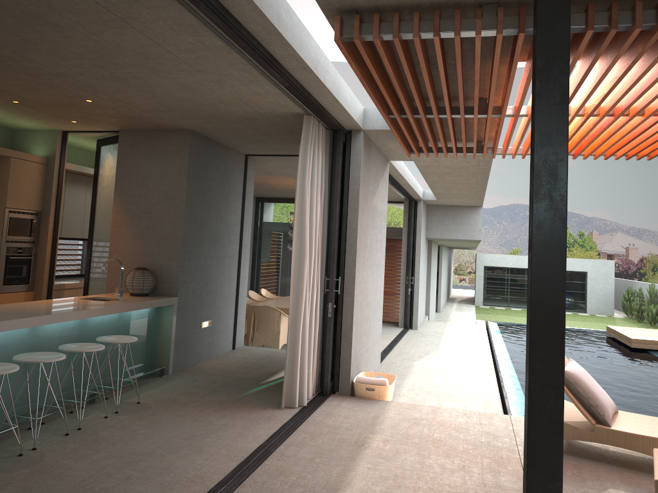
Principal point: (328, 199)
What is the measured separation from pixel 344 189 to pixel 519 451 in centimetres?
315

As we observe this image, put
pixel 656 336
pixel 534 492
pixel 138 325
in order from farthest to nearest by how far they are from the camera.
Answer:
1. pixel 656 336
2. pixel 138 325
3. pixel 534 492

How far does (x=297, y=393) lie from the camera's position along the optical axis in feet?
18.4

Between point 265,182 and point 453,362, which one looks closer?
point 453,362

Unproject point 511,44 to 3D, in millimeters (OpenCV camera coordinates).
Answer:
(1176, -997, 3666)

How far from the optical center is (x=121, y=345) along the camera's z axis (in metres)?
6.03

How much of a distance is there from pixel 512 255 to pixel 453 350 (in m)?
20.1

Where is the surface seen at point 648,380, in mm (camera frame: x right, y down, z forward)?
(5299, 3028, 9432)

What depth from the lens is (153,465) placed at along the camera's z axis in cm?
397

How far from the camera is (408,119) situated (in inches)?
232

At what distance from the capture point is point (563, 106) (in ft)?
7.04

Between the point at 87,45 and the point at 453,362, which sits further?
the point at 453,362

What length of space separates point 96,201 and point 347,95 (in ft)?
13.9

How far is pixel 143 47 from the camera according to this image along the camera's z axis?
409 centimetres

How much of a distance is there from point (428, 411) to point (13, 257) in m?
5.20

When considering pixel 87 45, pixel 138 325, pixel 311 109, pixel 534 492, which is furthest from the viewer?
pixel 138 325

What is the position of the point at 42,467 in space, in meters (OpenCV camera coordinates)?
(-1.94, 1.82, 3.84)

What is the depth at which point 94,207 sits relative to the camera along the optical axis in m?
7.88

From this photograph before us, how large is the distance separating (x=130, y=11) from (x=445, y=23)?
6.21ft

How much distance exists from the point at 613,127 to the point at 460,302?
2796cm

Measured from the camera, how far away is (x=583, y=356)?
11545 millimetres

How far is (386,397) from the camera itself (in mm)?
6176

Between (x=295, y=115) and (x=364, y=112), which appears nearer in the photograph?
(x=295, y=115)
